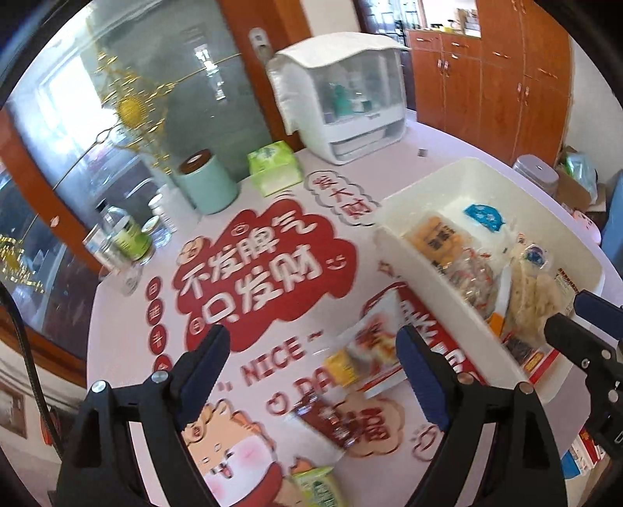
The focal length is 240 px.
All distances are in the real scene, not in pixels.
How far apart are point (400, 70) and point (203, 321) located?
2.186 ft

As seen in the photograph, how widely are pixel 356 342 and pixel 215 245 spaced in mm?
346

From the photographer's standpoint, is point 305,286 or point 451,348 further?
point 305,286

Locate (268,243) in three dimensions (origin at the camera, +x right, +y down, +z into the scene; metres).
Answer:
(-0.075, -0.039, 0.429)

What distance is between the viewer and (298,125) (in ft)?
1.688

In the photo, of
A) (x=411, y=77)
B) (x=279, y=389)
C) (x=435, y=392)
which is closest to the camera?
(x=435, y=392)

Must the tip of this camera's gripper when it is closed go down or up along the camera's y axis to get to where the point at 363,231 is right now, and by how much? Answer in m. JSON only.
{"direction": "up", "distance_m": 0.090}

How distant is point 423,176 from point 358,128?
0.170m

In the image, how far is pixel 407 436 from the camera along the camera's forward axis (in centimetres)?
20.1

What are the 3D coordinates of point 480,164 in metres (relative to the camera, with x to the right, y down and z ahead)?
(0.290, -0.170, 0.304)

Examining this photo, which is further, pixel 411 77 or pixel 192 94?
pixel 411 77

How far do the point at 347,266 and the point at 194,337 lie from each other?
0.890 feet

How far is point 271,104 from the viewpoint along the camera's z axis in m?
0.510

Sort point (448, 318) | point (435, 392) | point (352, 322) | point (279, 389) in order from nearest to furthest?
point (435, 392)
point (448, 318)
point (279, 389)
point (352, 322)

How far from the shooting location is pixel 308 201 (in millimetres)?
470

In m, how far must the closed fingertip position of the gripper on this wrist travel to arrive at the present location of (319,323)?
0.189

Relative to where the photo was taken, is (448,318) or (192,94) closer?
(448,318)

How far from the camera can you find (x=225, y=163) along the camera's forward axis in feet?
1.920

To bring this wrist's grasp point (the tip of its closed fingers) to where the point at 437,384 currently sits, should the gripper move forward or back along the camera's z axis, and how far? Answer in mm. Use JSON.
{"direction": "back", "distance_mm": 64}

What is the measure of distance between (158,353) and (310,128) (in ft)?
1.792

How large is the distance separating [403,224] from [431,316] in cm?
14.3

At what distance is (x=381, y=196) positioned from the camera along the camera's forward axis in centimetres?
42.8

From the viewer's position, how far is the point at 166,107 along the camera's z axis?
0.400m

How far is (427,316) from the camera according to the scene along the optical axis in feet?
0.915

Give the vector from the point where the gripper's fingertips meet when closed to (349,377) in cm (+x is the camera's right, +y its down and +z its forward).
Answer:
(4.5, 9.1, 11.5)

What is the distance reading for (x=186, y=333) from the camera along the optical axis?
1.165 feet

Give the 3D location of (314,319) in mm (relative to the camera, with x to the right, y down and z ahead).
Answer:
(5, 75, 320)
